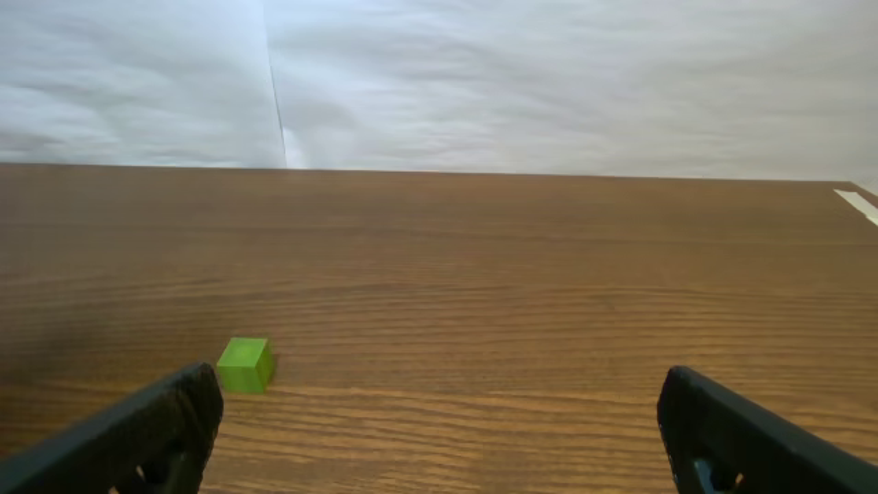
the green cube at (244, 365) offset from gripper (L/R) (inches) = left by 5
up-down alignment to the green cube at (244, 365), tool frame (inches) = down by 5
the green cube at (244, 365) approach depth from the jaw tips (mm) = 154
